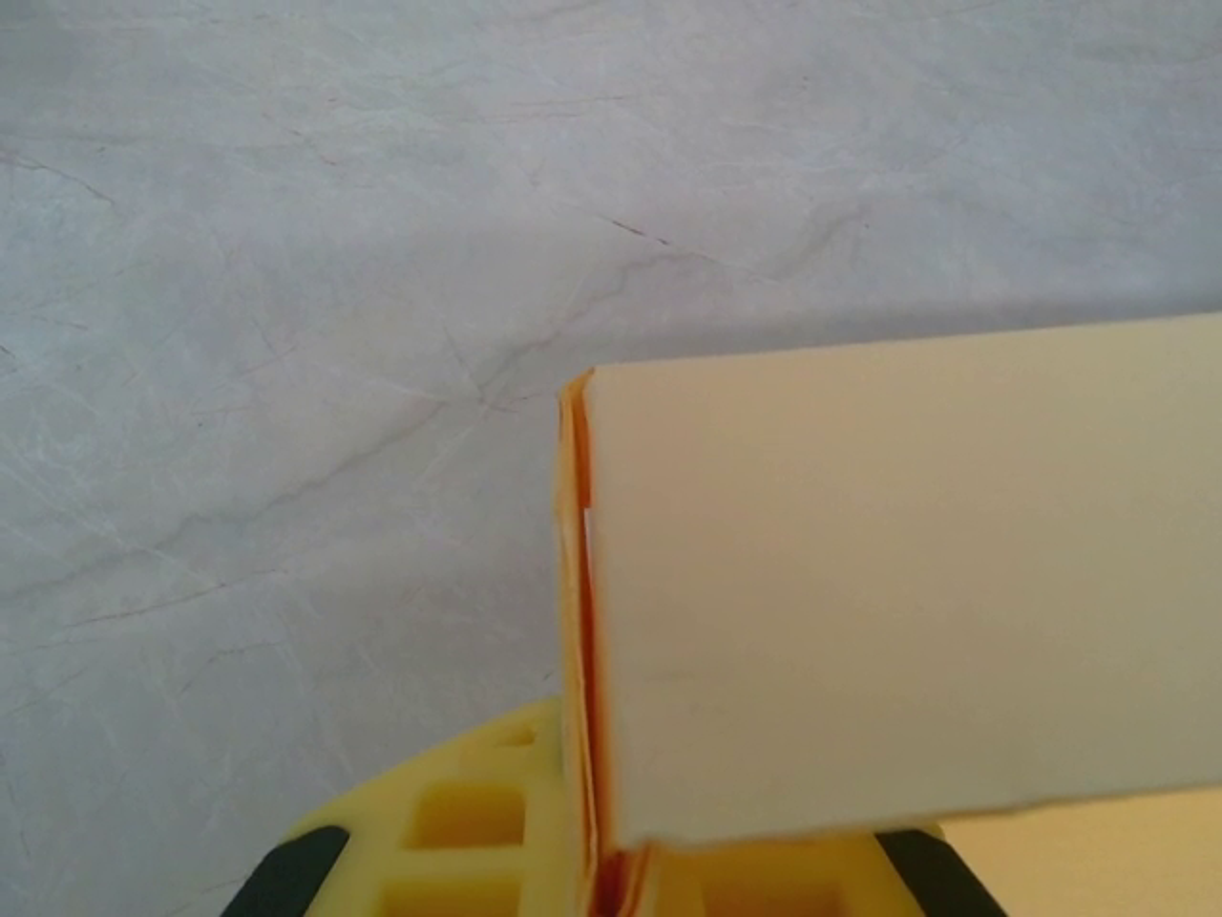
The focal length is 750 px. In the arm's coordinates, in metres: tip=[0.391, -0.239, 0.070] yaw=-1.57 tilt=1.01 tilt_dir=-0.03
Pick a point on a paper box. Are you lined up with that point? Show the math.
Paper box: pixel (898, 574)
Spot straight below the gripper: (606, 744)
Error right in the image ≈ 0.017 m
Error up in the image ≈ 0.002 m
Image right, in the arm's axes = (cos(yaw), sin(yaw)) = (cos(-1.57), sin(-1.57)) = (0.001, -1.000)
Image up, in the arm's axes = (-sin(yaw), cos(yaw)) = (1.000, 0.001)
Move = error right × image right + error up × image up = 0.017 × (0.001, -1.000) + 0.002 × (1.000, 0.001) = (0.002, -0.017) m
Goal = tip + move = (0.391, -0.239) + (0.002, -0.017) = (0.393, -0.256) m
Distance to move = √(0.002² + (-0.017)²) = 0.017 m
Lined up (within 0.02 m)? 0.017 < 0.02, so yes
